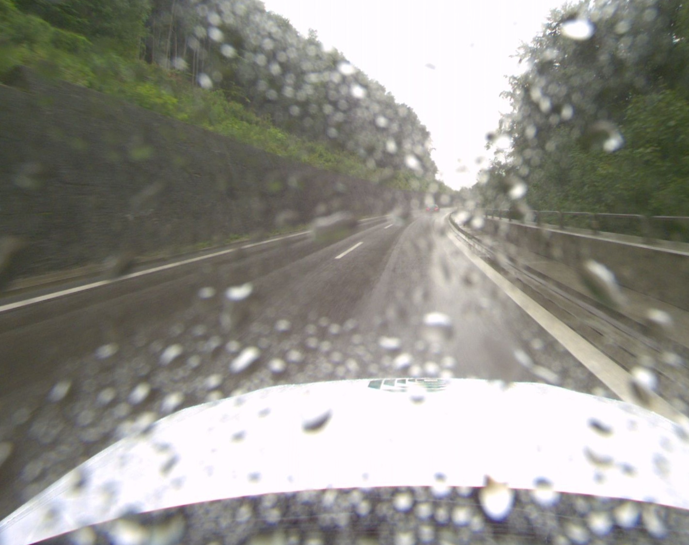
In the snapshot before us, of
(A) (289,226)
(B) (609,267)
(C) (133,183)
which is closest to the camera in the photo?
(B) (609,267)

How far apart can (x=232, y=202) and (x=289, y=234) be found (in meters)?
4.20

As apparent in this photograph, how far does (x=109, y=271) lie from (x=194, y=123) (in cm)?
1306

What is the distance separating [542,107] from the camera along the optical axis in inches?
1700

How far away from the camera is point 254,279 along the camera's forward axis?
33.0 ft

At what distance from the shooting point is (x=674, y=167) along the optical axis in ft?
47.1

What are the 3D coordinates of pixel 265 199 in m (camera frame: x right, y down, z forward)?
(-4.25, -4.09, 26.44)

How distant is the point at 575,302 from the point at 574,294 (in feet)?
1.34

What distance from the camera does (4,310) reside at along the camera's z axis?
782 cm

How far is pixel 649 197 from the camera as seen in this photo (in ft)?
51.6

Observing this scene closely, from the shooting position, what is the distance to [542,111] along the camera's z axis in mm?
42722

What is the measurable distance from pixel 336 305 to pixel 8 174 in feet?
26.3

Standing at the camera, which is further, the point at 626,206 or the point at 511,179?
the point at 511,179

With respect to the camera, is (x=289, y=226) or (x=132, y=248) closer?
(x=132, y=248)

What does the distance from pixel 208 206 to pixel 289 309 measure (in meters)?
13.4

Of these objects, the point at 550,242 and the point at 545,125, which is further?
the point at 545,125

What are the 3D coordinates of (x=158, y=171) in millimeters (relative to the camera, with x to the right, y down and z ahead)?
(-6238, -3463, 16532)

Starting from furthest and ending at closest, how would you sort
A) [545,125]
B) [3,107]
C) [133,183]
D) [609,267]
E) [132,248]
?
[545,125] → [133,183] → [132,248] → [3,107] → [609,267]

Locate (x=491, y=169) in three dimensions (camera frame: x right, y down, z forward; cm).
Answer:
(1362, -935, 4119)

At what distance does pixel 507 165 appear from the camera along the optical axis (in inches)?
1556

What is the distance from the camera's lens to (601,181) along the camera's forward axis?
1713 centimetres

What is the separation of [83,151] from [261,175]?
562 inches

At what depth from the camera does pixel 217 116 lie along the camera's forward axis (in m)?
38.6
